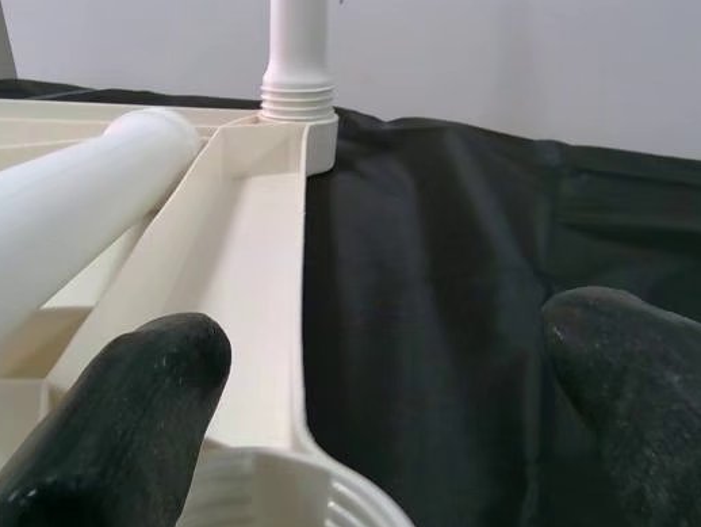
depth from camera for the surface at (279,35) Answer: 12.8 inches
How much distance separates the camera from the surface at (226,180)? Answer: 12.9 inches
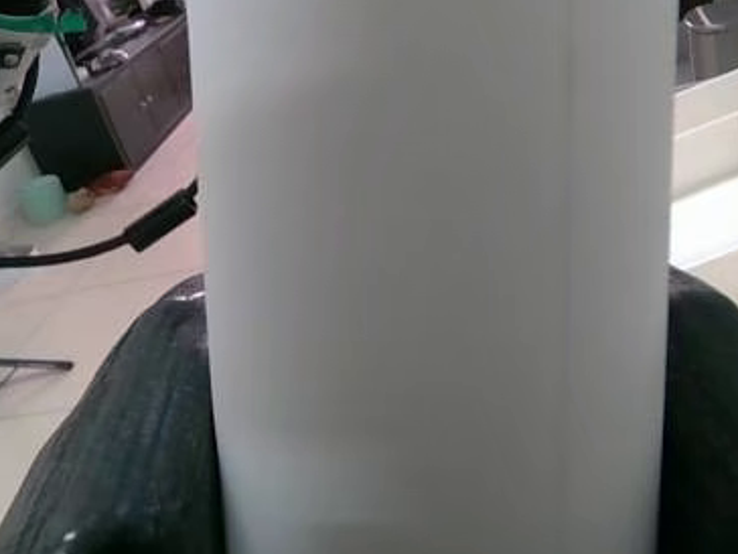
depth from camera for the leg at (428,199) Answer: 2.2 inches
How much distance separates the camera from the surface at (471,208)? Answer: 2.2 inches
